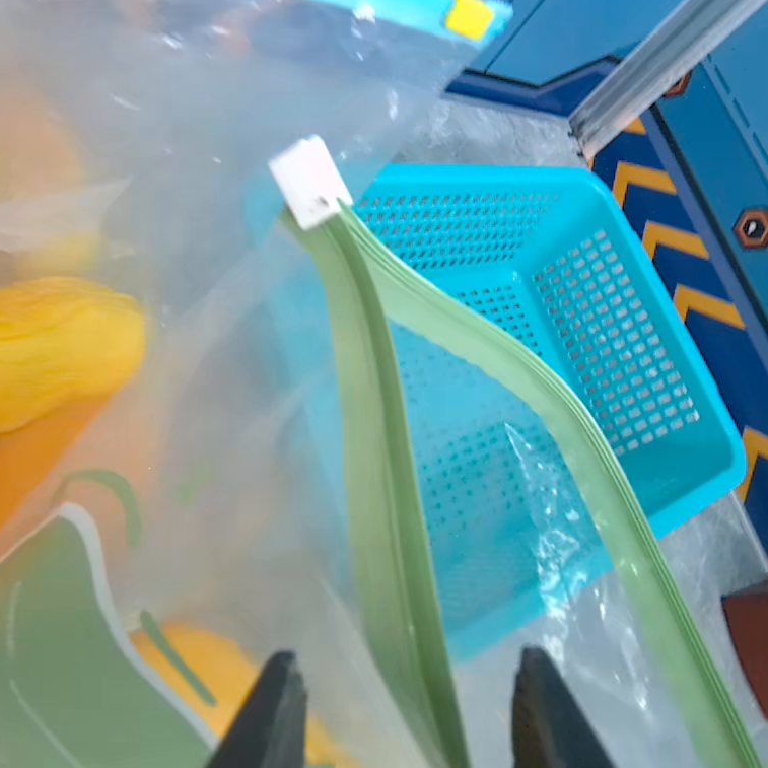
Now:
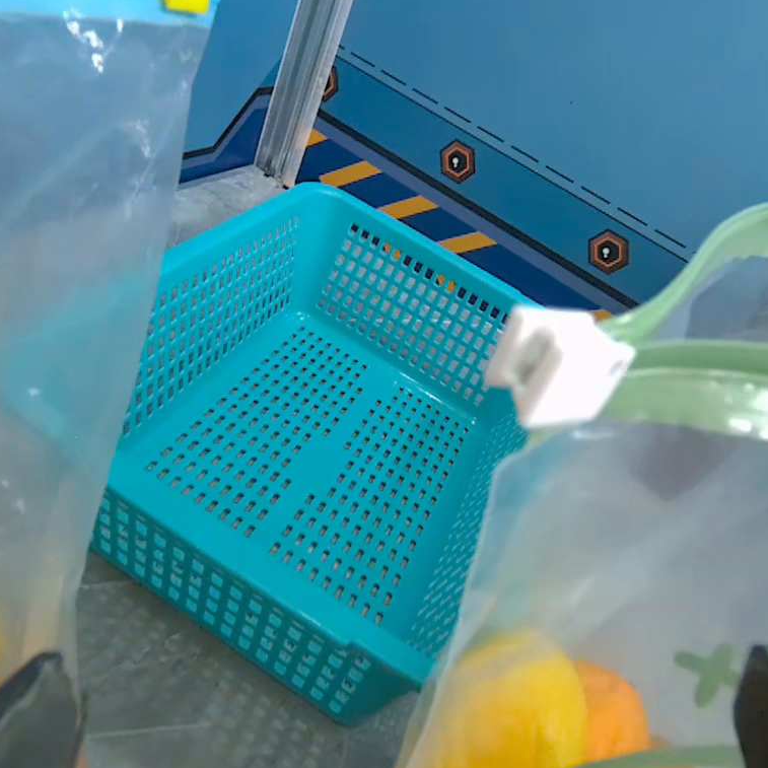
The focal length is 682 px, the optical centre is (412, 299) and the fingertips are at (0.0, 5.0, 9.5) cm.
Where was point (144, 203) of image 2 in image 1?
[378, 142]
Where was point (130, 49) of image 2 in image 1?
[400, 45]
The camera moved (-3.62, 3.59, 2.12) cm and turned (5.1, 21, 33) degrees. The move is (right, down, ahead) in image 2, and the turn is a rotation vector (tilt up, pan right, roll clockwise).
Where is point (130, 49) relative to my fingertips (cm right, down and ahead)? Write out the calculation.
In image 1: (400, 45)
Lens distortion: small
With the camera's turn undone = (400, 45) rotated by (-5.1, -21, -33) degrees = (17, 211)
Shift in y = 211 − 49 = 162 px
Pixels from centre = 211 − 299 = -88 px
Depth = (focal length × move down − pixels from centre × move ahead) ÷ shift = (682 × 3.59 − (-88) × 2.12) ÷ 162 = (2448.38 − (-186.56)) ÷ 162 = 2634.94 ÷ 162 = 16.3 cm
Right of the camera ≈ -6.7 cm
Down from the camera ≈ -5.6 cm
From the fingertips = (right, down, depth) − fingertips = (-6.7, -5.6, 16.3) − (0.0, 5.0, 9.5) = (-6.7, -10.6, 6.8) cm
Between the fingers? no
